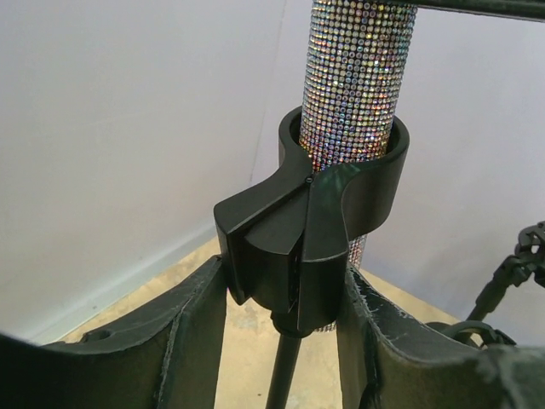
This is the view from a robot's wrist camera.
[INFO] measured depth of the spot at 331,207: 12.2 centimetres
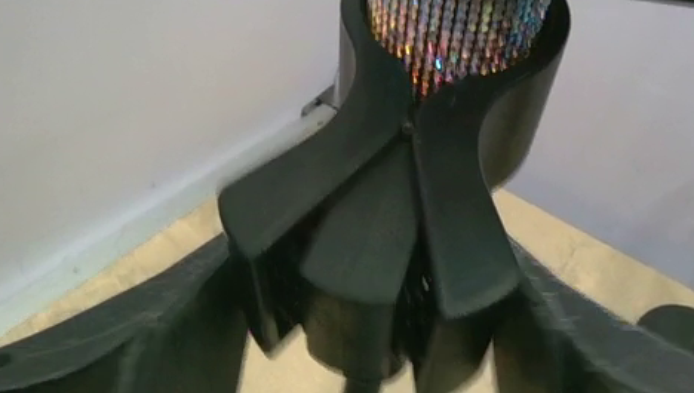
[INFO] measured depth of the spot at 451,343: 10.4 centimetres
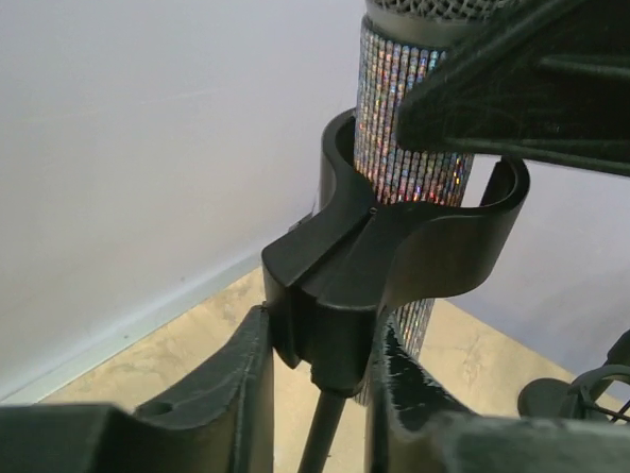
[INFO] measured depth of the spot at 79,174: 36.4 centimetres
